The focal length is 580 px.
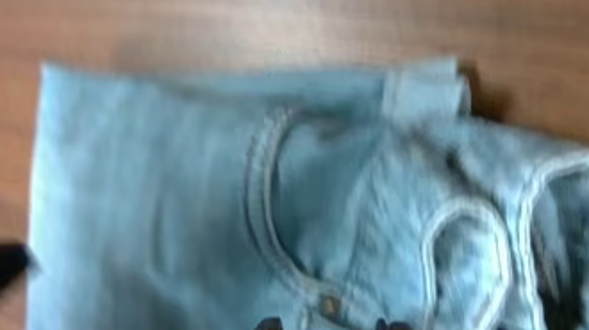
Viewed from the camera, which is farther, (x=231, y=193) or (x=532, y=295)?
(x=231, y=193)

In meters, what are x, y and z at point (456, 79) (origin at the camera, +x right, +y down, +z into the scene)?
(0.069, -0.036, 0.240)

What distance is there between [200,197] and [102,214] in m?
0.061

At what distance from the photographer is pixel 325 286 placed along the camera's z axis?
0.237 m

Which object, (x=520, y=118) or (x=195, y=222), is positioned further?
(x=195, y=222)

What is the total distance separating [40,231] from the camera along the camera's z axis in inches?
12.24

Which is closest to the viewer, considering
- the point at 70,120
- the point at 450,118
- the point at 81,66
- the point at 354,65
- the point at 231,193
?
the point at 450,118

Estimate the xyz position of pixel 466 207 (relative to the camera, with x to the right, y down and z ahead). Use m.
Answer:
(0.054, 0.013, 0.177)

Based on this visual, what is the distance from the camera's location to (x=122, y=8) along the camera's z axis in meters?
0.352

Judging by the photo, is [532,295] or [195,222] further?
[195,222]

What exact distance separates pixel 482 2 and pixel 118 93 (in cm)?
17.6

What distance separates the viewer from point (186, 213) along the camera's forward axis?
263mm

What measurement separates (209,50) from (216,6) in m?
0.024

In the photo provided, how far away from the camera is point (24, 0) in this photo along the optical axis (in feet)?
1.313

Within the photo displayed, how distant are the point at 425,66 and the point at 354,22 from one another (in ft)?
0.143

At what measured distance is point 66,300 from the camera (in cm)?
30.3

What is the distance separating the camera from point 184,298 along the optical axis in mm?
271

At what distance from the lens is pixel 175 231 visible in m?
0.267

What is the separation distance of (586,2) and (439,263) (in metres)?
0.121

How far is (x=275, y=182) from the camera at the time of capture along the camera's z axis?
238 millimetres

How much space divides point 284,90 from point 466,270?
13.5 centimetres

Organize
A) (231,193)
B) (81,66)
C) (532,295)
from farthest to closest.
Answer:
1. (81,66)
2. (231,193)
3. (532,295)

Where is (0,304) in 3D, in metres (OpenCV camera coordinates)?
(-0.206, 0.098, 0.432)
